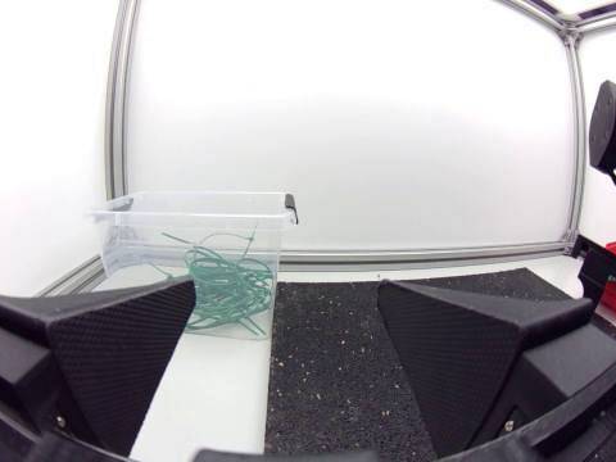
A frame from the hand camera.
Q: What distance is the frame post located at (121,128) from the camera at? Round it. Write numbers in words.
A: Fifty-one centimetres.
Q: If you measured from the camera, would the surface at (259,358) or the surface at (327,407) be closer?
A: The surface at (327,407).
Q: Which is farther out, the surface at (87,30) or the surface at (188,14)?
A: The surface at (188,14).
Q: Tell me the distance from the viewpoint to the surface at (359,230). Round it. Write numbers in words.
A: Sixty-five centimetres.
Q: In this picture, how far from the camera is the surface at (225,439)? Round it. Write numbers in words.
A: Twenty-one centimetres.
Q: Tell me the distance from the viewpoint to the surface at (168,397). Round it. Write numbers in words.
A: Twenty-five centimetres.
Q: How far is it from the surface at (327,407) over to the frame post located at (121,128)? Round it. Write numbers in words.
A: Sixty-four centimetres.
